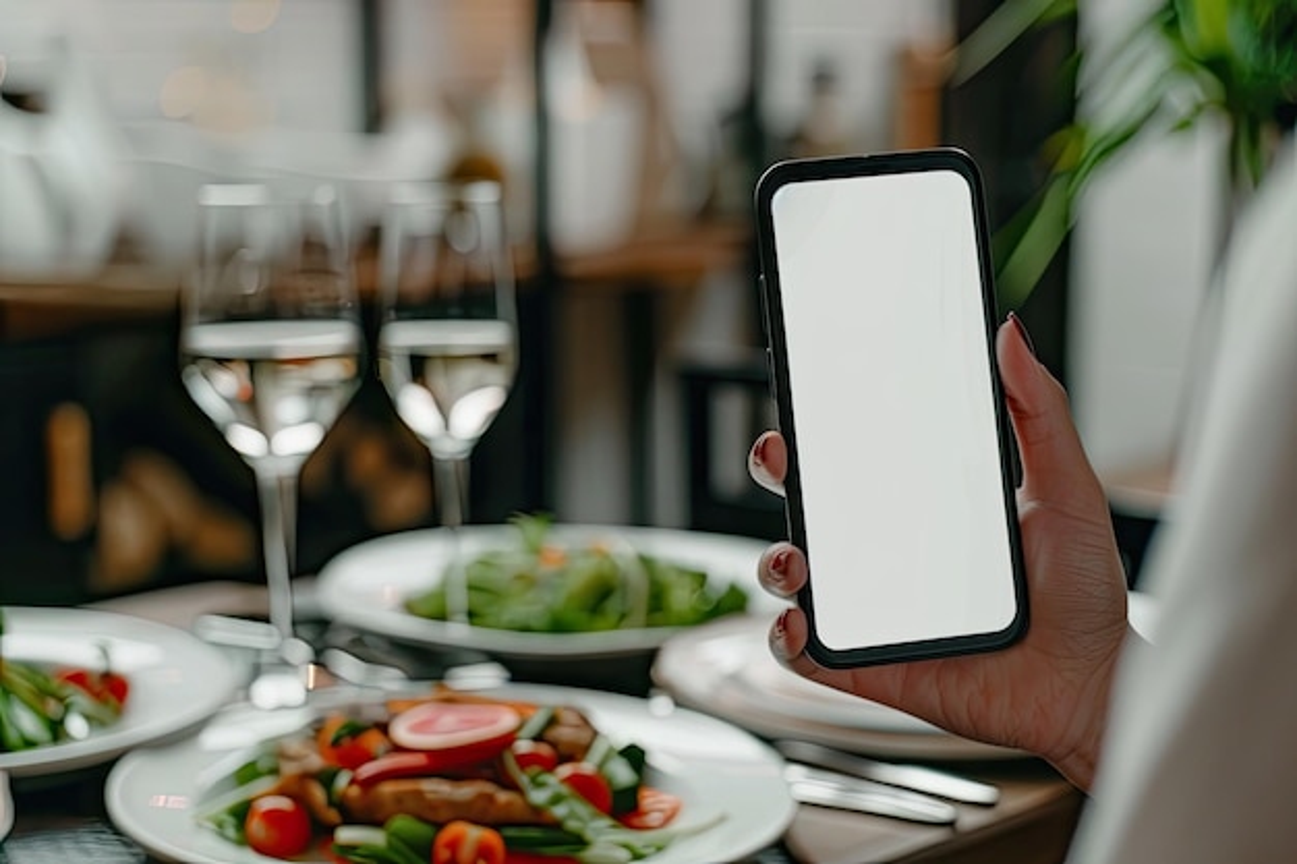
The real-world length of the wine glass at (272, 359) comes to approximately 0.7 feet.
The grilled meat slice at (440, 802) lies at roughly 3.7 feet from the camera.
